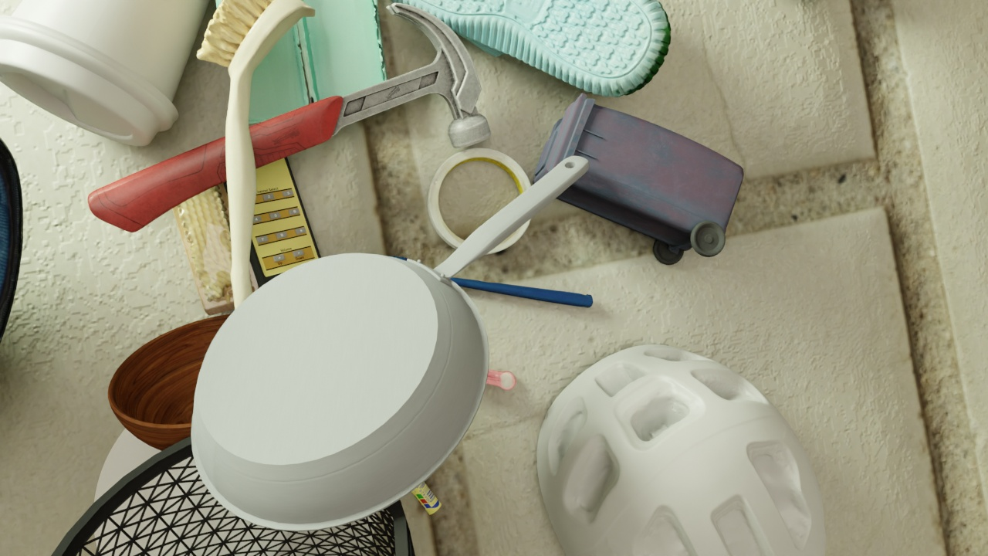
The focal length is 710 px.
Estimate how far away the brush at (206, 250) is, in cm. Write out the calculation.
Opposite edges: (197, 195), (231, 309)
True size across the line of sight ≈ 9.8 cm
Apparent size = √((231 − 197)² + (309 − 195)²) = 119 px
Depth = focal length × true size ÷ apparent size = 710 × 9.8 ÷ 119 = 58.5 cm
